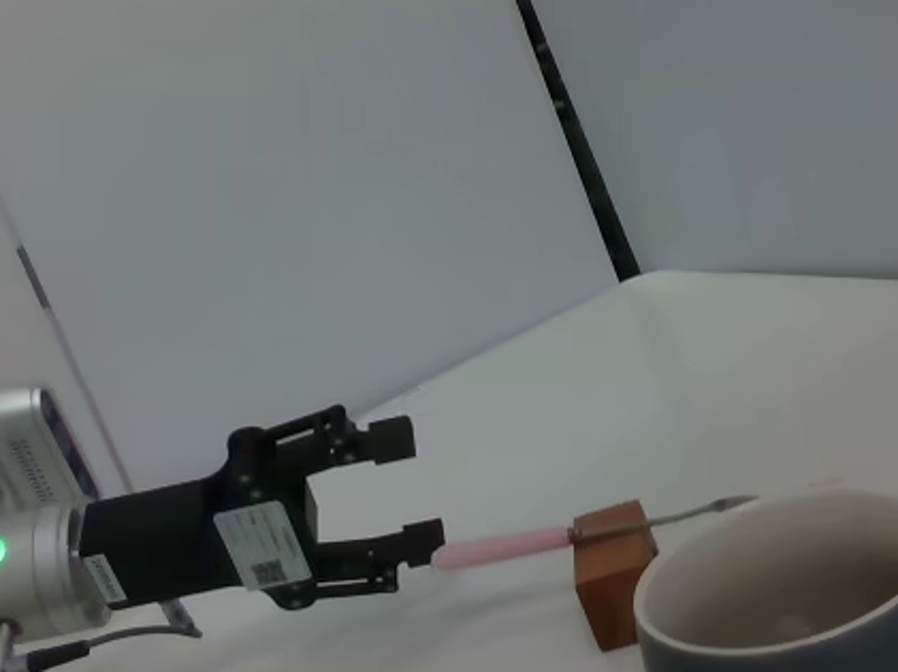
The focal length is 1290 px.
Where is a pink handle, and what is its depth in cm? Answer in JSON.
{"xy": [491, 549], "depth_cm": 54.7}
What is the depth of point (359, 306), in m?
0.922
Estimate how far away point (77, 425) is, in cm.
85.3
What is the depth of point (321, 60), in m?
0.902
